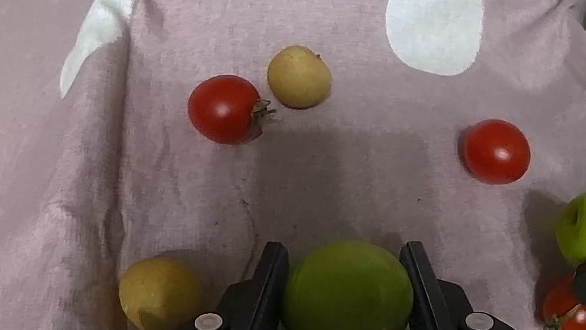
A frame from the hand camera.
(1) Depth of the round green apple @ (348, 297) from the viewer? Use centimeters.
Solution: roughly 8.7 centimeters
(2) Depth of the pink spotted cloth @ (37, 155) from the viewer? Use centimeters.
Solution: roughly 12.2 centimeters
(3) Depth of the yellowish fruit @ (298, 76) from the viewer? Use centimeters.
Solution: roughly 14.9 centimeters
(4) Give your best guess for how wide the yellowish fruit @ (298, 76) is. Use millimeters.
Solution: roughly 28 millimeters
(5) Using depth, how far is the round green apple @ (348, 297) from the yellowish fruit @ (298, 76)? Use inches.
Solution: roughly 3.7 inches
